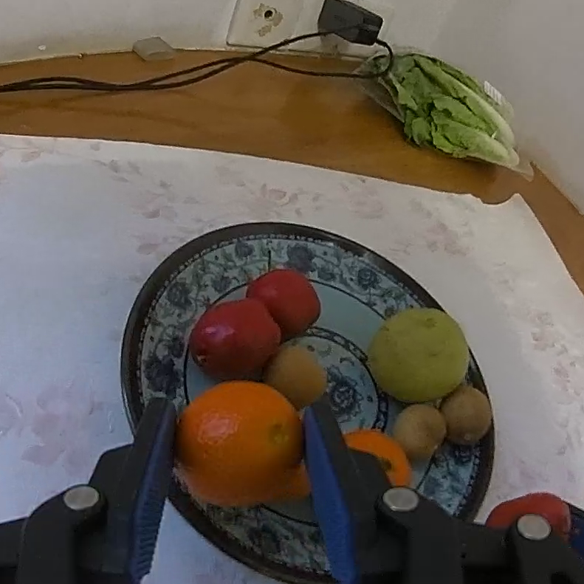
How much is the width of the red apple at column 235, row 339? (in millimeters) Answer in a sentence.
The width across the red apple at column 235, row 339 works out to 31 millimeters.
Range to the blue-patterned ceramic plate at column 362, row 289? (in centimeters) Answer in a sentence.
The estimated depth of the blue-patterned ceramic plate at column 362, row 289 from the camera is 23.9 centimeters.
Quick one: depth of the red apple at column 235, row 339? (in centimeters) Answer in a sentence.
The depth of the red apple at column 235, row 339 is 16.7 centimeters.
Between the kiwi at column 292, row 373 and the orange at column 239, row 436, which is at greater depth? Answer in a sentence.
Between the kiwi at column 292, row 373 and the orange at column 239, row 436, the more distant from the lens is the kiwi.
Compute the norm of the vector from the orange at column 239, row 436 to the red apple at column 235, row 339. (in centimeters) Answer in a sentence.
Measured point to point, the orange at column 239, row 436 and the red apple at column 235, row 339 are 6.0 centimeters apart.
